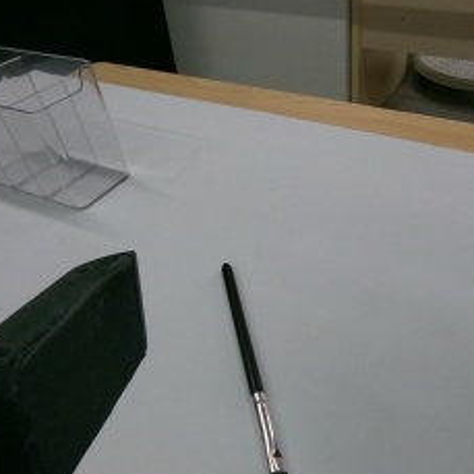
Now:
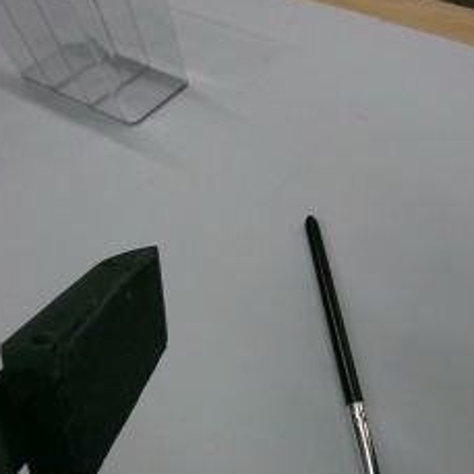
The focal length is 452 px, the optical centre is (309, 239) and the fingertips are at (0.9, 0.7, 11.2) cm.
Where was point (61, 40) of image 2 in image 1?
[22, 149]
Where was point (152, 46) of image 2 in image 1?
[98, 149]
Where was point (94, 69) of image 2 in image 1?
[50, 170]
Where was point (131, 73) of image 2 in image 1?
[81, 171]
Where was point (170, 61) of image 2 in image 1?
[114, 158]
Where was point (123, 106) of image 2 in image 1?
[73, 196]
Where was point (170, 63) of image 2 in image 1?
[114, 160]
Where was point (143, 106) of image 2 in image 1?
[91, 195]
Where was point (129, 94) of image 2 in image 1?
[79, 186]
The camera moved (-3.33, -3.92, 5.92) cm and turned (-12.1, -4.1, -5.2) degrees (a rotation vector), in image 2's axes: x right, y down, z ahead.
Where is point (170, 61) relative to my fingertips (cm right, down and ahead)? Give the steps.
Match in image 1: (114, 158)
Lens distortion: small
With the camera's turn undone = (114, 158) rotated by (12.1, 4.1, 5.2) degrees = (153, 41)
Disparity in y = 41 − 61 = -20 px
Pixels from centre = 41 − 239 = -198 px
Depth = (focal length × move down − pixels from centre × move ahead) / disparity = (452 × (-3.92) − (-198) × 5.92) / (-20) = (-1771.84 − (-1172.16)) / (-20) = -599.68 / (-20) = 30.0 cm
Right of the camera = (x − centre x) × depth / focal length = (170 − 309) × 30.0 / 452 = -9.2 cm
Down from the camera = (y − centre y) × depth / focal length = (61 − 239) × 30.0 / 452 = -11.8 cm
Offset = (right, down, depth) − fingertips = (-9.2, -11.8, 30.0) − (0.9, 0.7, 11.2) = (-10.1, -12.5, 18.8) cm
Between the fingers? no
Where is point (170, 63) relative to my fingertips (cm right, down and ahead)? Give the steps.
Match in image 1: (114, 160)
Lens distortion: small
With the camera's turn undone = (114, 160) rotated by (12.1, 4.1, 5.2) degrees = (153, 43)
Disparity in y = 43 − 63 = -20 px
Pixels from centre = 43 − 239 = -196 px
Depth = (focal length × move down − pixels from centre × move ahead) / disparity = (452 × (-3.92) − (-196) × 5.92) / (-20) = (-1771.84 − (-1160.32)) / (-20) = -611.52 / (-20) = 30.6 cm
Right of the camera = (x − centre x) × depth / focal length = (170 − 309) × 30.6 / 452 = -9.4 cm
Down from the camera = (y − centre y) × depth / focal length = (63 − 239) × 30.6 / 452 = -11.9 cm
Offset = (right, down, depth) − fingertips = (-9.4, -11.9, 30.6) − (0.9, 0.7, 11.2) = (-10.3, -12.6, 19.4) cm
Between the fingers? no
